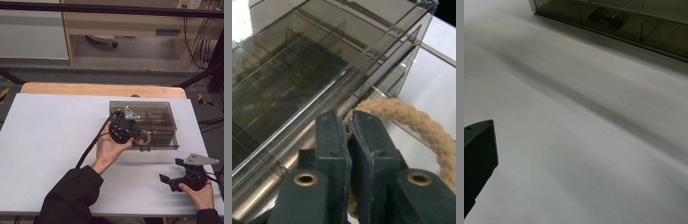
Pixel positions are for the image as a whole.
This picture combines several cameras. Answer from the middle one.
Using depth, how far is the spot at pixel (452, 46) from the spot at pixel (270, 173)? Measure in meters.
0.284
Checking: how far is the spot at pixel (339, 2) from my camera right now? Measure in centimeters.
24.6
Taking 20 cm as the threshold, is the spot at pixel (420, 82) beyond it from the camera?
Yes.
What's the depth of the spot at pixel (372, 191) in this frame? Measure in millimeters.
79
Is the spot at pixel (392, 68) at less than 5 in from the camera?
No.
